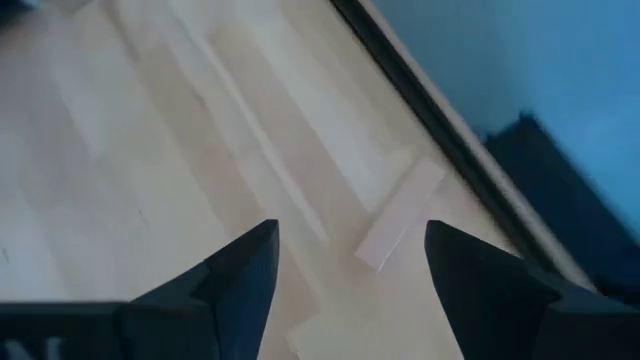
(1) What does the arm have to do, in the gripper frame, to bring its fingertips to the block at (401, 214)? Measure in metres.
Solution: right by 0.076 / down by 0.098 / forward by 0.215
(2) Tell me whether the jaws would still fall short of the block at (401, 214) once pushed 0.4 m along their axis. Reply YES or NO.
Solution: NO
